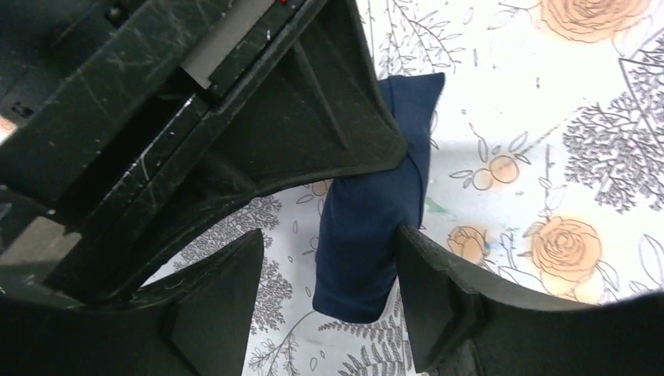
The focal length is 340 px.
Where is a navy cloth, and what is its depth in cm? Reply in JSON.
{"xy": [374, 201], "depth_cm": 14.0}
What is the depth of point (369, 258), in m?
0.145
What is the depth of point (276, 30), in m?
0.079
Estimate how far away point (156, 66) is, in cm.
6.2
